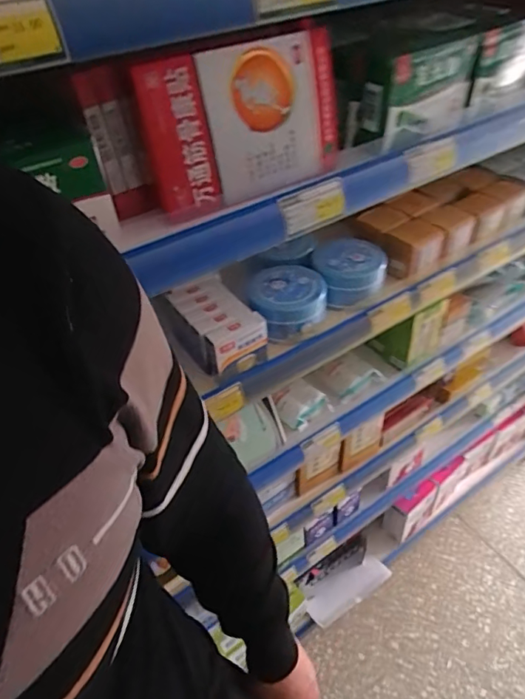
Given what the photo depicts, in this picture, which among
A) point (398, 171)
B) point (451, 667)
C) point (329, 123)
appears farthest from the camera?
point (451, 667)

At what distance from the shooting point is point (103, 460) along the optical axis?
20.1cm

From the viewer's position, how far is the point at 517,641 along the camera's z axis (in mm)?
1168

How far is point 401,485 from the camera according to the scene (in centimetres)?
110.1

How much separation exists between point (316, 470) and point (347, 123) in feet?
1.855

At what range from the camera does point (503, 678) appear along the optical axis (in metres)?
1.115

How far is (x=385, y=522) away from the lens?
47.01 inches

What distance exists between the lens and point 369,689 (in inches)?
44.04

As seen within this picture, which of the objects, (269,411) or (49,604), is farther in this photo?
(269,411)

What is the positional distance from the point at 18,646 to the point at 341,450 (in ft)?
2.413

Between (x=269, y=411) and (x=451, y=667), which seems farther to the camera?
(x=451, y=667)

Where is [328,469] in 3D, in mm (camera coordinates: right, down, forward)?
(118, 213, 875)

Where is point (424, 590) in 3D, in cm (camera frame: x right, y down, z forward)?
(41.3, 61.5, 125.9)

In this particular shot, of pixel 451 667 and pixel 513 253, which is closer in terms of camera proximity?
pixel 513 253

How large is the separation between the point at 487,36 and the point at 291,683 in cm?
66.7

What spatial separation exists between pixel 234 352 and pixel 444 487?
0.883 meters

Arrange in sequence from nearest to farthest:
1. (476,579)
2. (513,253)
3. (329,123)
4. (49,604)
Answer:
(49,604), (329,123), (513,253), (476,579)

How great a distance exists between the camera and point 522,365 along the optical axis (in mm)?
1158

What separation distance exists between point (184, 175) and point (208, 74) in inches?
2.98

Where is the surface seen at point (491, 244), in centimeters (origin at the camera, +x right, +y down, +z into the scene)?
(34.0, -15.6, 73.3)

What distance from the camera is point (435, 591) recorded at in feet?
4.123

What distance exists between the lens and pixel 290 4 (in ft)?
1.079

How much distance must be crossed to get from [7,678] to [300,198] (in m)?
0.397
